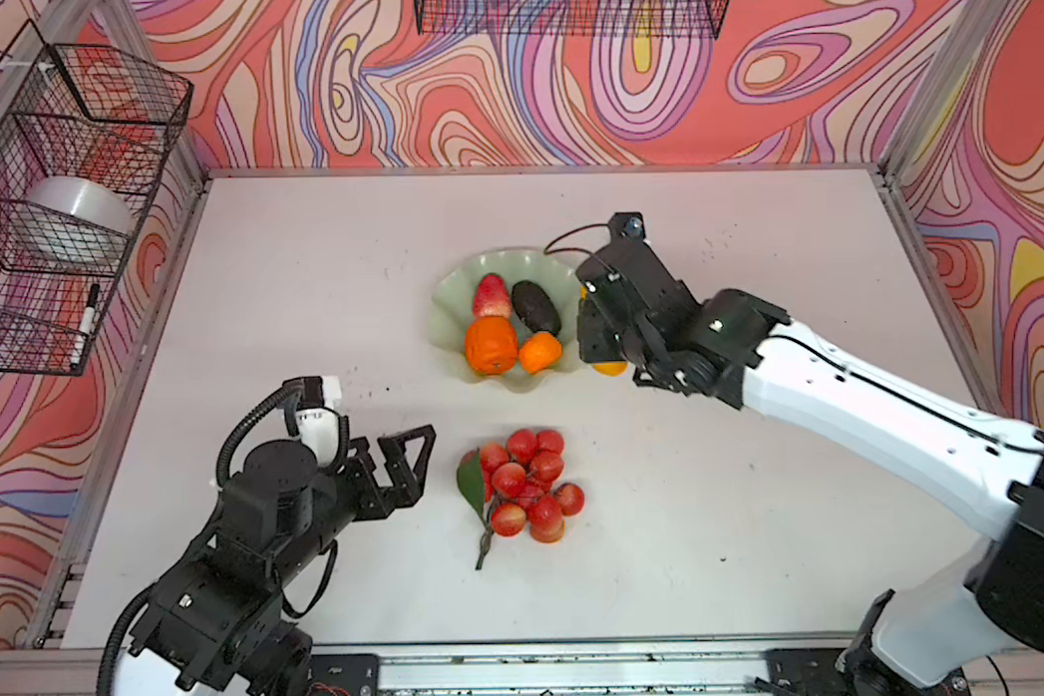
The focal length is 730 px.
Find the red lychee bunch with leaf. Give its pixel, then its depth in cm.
(516, 486), 82.5 cm
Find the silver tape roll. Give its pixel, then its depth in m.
(68, 207), 0.755 m
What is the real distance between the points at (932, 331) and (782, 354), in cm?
66.5
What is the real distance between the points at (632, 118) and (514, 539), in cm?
69.1
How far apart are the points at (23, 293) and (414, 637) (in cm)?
55.6
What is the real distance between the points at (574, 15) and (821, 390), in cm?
73.0
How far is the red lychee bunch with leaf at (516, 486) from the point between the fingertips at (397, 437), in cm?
15.3
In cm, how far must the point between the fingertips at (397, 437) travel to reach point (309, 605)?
18.1
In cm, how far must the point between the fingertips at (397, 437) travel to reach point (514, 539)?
18.6
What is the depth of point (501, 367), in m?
0.961
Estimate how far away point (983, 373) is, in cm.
104.3
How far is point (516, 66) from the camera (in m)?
1.133
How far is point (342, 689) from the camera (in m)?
0.741
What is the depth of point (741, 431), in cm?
94.1
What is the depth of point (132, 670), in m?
0.511
